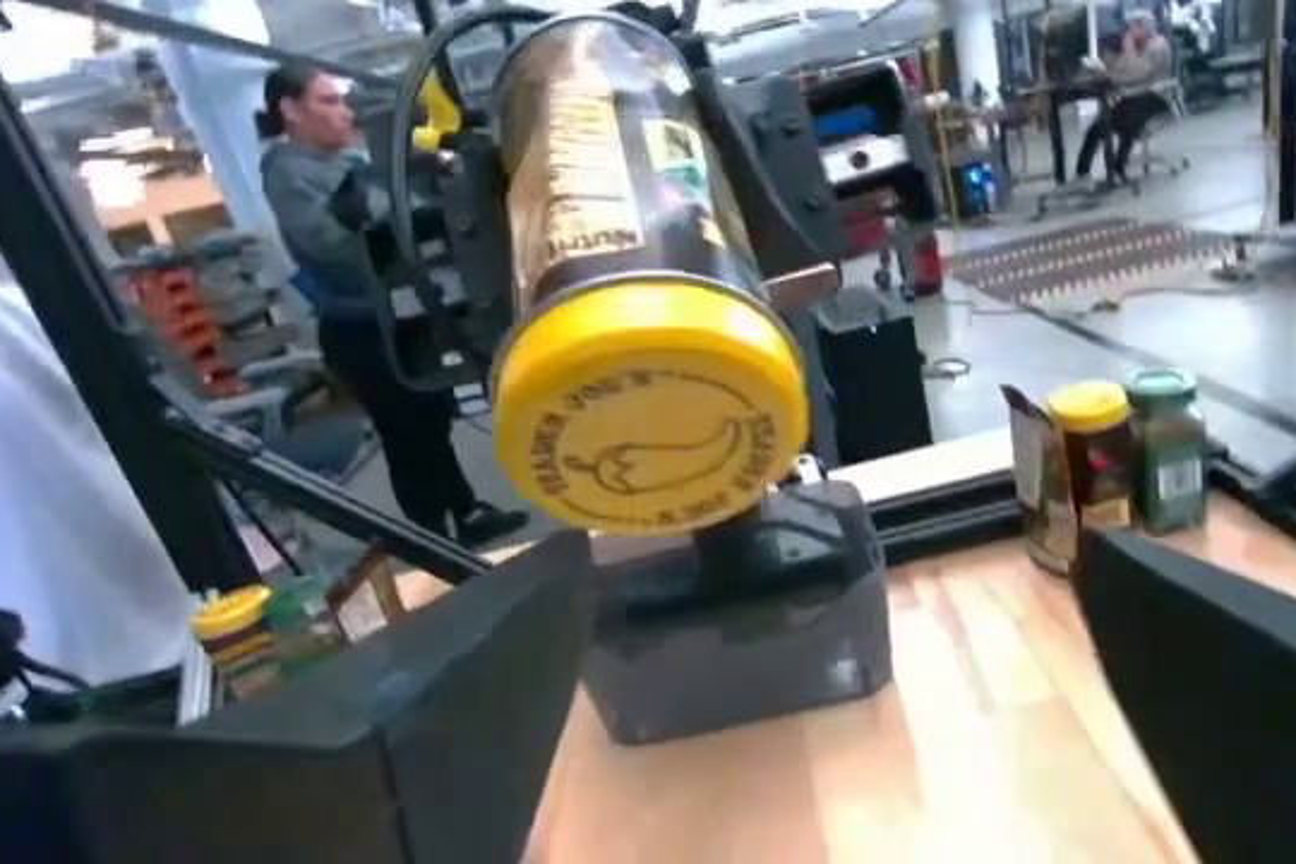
> How does the yellow lid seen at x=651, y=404 compare with the dark labelled spice jar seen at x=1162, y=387 in distance from the camera? Answer farther or closer.
closer
> Pretend the robot grabs the dark labelled spice jar and brings it to the yellow lid. Does the gripper carry it left or right in the frame?
left
> Is the yellow lid thinner than 3 cm in width?
no
